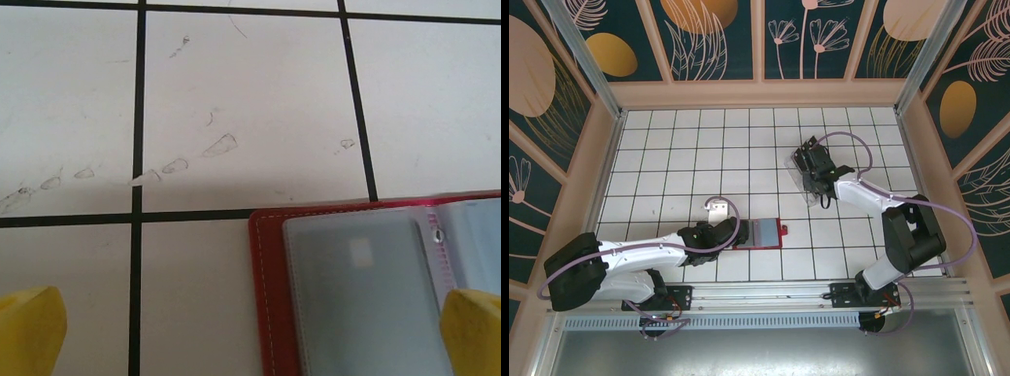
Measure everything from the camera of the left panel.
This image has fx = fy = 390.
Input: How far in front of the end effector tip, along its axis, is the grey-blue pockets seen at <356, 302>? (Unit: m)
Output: 0.040
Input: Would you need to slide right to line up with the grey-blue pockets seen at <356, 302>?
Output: Yes
